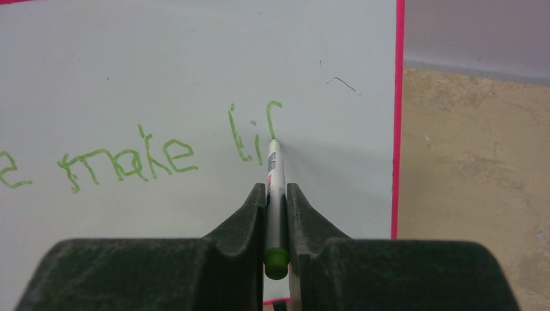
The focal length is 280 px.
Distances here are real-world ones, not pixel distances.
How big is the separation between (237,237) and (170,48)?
0.534ft

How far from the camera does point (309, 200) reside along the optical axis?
0.24 metres

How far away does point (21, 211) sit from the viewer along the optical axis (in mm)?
230

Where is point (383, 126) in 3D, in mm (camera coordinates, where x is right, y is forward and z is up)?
(79, 214, 26)

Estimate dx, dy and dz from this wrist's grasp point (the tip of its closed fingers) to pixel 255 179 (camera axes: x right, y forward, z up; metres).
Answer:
(-0.018, 0.081, -0.001)

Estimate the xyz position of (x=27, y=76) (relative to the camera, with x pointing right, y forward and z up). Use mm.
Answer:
(-176, 194, 58)

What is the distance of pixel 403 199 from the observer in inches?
14.21

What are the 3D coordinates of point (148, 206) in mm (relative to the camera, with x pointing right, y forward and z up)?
(-111, 235, -38)

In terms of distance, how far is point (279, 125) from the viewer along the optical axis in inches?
8.41

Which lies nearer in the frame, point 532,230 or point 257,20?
point 257,20

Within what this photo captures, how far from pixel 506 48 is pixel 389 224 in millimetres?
394

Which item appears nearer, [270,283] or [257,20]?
[257,20]

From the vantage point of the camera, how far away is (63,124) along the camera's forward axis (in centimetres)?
20.7

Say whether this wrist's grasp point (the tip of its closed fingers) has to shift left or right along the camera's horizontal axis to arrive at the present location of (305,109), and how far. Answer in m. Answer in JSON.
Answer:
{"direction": "right", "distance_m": 0.020}

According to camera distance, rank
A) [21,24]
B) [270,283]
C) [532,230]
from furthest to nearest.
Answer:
[532,230]
[270,283]
[21,24]

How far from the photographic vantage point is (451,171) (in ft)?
1.23

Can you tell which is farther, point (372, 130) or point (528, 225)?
point (528, 225)

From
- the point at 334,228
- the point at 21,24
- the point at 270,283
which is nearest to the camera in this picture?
the point at 334,228

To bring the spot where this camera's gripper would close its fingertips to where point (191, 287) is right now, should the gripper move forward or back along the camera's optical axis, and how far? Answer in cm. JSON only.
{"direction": "back", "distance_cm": 11.6}

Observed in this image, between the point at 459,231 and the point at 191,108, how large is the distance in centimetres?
33.2

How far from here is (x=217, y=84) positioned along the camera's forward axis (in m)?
0.20

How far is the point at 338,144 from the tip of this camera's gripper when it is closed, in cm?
8.9

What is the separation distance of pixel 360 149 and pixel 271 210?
4.94 inches

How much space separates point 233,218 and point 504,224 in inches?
14.77

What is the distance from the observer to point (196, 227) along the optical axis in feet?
0.80

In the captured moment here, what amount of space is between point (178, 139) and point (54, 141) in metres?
0.09

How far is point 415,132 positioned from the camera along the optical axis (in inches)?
15.97
